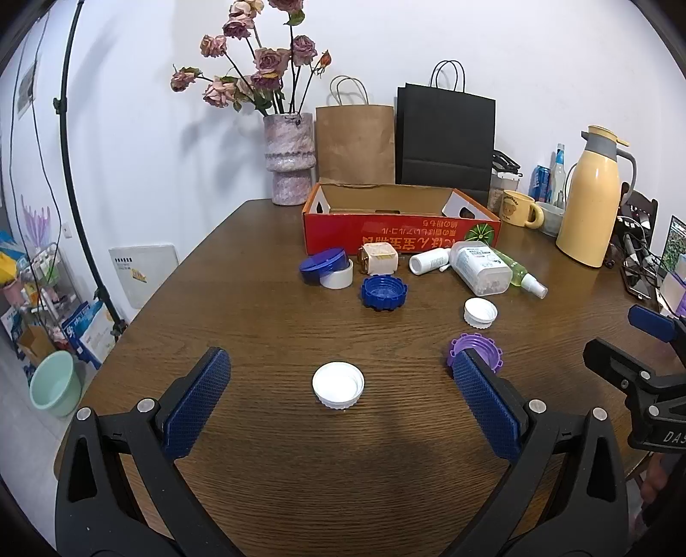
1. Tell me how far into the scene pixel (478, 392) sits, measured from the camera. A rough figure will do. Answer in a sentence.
The camera is 8cm from pixel (478, 392).
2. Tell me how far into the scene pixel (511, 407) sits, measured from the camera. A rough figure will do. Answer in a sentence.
The camera is 6cm from pixel (511, 407).
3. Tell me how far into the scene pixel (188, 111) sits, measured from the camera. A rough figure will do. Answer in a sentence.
The camera is 60cm from pixel (188, 111).
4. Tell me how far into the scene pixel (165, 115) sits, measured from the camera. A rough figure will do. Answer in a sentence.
The camera is 59cm from pixel (165, 115).
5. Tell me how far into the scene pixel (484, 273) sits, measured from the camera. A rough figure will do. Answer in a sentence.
The camera is 30cm from pixel (484, 273).
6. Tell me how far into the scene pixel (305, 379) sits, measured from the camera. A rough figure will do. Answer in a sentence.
The camera is 22cm from pixel (305, 379).
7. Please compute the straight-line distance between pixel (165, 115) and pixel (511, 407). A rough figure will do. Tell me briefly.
Approximately 98cm.
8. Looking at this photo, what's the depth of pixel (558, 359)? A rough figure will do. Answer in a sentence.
It's 21cm away.
